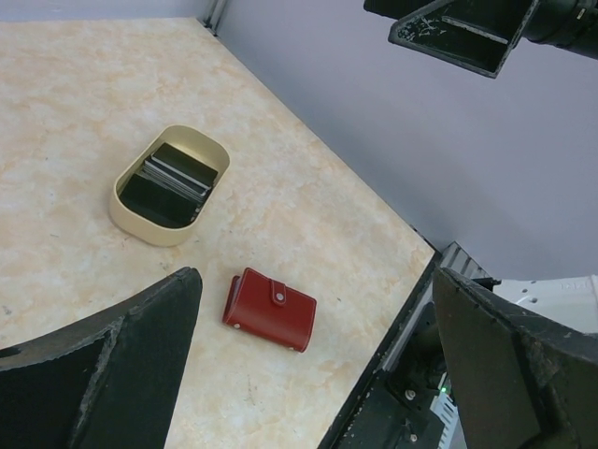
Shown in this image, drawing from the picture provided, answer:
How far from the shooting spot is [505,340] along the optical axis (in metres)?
0.09

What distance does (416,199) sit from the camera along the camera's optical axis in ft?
2.76

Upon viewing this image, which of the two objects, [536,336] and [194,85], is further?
[194,85]

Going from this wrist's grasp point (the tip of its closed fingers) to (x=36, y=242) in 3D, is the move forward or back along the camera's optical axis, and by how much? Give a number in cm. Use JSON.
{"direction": "forward", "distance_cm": 27.5}

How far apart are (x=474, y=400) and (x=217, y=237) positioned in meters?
0.46

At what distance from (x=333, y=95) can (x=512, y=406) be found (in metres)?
0.82

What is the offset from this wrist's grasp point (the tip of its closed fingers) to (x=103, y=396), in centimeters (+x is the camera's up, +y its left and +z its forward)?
(-1.6, 4.6, -6.6)

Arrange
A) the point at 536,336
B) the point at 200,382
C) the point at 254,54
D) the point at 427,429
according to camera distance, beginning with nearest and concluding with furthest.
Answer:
1. the point at 536,336
2. the point at 200,382
3. the point at 427,429
4. the point at 254,54

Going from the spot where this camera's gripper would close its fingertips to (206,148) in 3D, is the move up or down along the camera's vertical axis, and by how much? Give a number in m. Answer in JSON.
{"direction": "up", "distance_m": 0.131}

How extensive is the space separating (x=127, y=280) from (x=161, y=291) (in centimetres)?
36.4

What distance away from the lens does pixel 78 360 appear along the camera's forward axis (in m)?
0.07

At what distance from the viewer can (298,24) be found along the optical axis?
825 millimetres

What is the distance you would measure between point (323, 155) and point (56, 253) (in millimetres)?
502

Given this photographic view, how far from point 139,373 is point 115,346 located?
1.6 centimetres

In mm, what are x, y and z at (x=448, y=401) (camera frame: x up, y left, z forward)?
(-252, -212, 563)

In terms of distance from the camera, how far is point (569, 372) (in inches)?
2.62

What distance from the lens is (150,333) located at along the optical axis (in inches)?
4.17

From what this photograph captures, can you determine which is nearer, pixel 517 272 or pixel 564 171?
pixel 564 171

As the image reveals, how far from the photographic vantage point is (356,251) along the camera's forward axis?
66.8cm

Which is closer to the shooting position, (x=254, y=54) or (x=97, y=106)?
(x=97, y=106)

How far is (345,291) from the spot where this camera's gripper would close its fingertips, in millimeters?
464

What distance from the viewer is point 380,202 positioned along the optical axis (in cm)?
79.6

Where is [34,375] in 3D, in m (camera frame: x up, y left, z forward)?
(-0.023, 0.041, 0.063)

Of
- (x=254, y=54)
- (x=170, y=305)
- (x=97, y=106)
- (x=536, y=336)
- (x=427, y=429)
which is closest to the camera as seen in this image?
(x=536, y=336)

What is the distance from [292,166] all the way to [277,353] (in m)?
0.35

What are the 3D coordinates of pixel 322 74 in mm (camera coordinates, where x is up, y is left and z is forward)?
(313, -50, 841)

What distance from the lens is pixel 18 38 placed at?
22.89 inches
